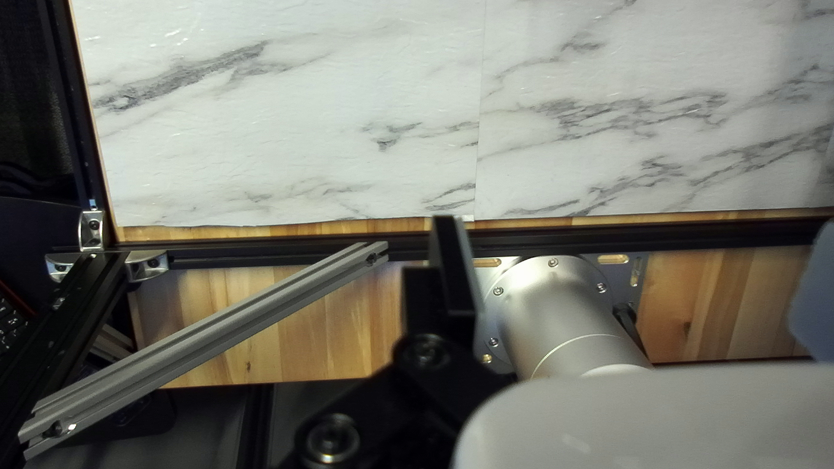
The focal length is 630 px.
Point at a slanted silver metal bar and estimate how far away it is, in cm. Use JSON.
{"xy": [130, 378], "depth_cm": 38.2}
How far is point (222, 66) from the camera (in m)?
0.480
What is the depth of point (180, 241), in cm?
53.8
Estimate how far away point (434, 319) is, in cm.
11.5
